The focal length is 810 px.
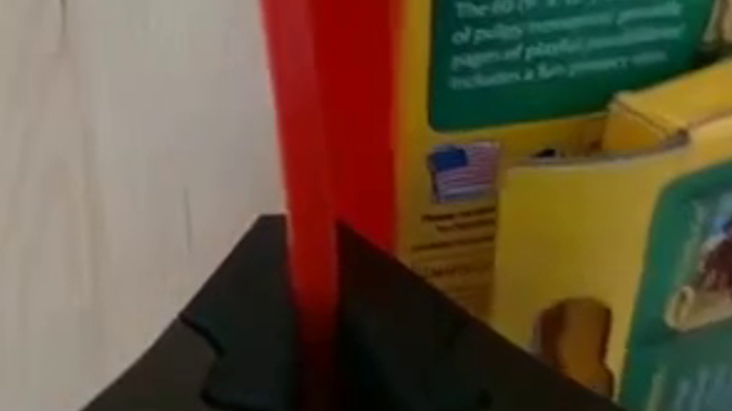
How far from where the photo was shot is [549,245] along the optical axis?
10.1 cm

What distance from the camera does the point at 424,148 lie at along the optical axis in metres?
0.099

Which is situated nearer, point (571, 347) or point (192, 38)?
point (571, 347)

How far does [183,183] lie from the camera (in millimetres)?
188

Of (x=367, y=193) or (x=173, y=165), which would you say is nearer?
(x=367, y=193)

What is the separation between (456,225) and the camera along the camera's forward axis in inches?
4.12

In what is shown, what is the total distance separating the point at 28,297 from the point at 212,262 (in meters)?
0.045

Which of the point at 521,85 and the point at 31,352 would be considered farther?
the point at 31,352

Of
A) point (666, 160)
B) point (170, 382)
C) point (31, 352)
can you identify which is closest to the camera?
point (170, 382)

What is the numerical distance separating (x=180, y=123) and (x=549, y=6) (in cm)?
11.6

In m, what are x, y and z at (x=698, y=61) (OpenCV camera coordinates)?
(0.040, -0.018, 0.105)

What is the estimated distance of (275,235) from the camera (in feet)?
0.313

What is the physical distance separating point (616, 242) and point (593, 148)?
0.042 feet

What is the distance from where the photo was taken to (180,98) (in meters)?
0.193

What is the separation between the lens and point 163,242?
7.26 inches

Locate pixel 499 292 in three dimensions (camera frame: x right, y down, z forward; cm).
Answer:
(1.6, 1.1, 10.7)

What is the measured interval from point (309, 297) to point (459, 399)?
0.071ft

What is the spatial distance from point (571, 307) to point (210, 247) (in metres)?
0.099

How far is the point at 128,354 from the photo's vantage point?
0.179 meters

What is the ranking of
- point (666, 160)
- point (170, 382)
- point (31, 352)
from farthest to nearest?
1. point (31, 352)
2. point (666, 160)
3. point (170, 382)

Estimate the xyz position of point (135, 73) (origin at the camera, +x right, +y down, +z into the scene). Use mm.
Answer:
(-58, -33, 195)

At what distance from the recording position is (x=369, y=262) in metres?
0.091

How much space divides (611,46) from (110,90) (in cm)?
13.2
